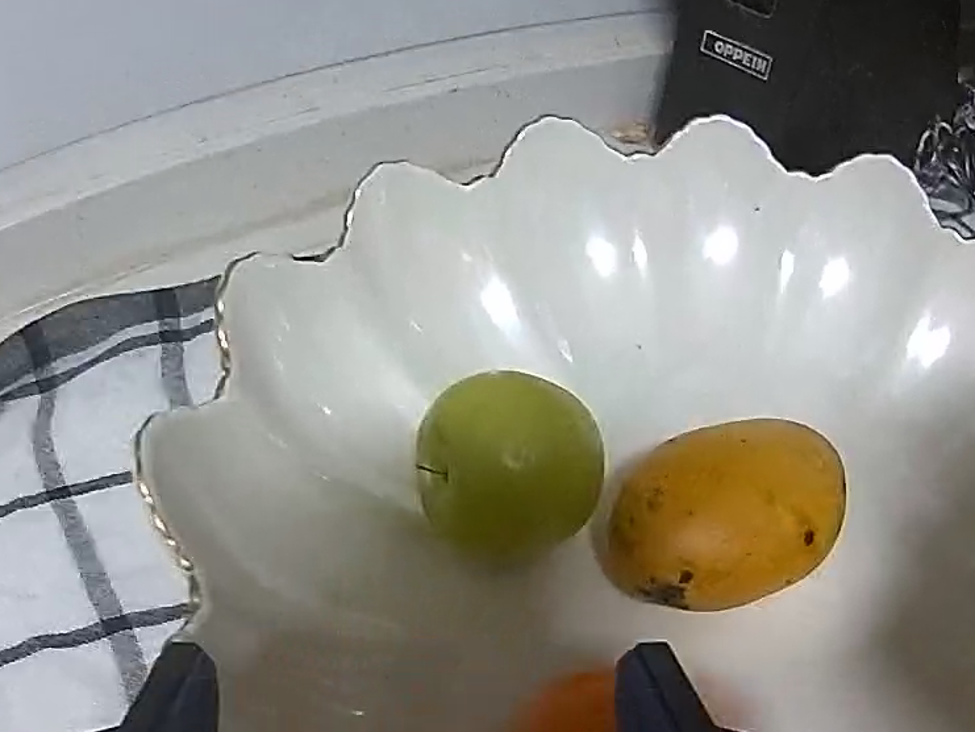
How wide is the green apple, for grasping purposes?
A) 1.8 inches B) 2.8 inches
A)
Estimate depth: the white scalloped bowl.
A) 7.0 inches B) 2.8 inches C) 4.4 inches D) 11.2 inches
A)
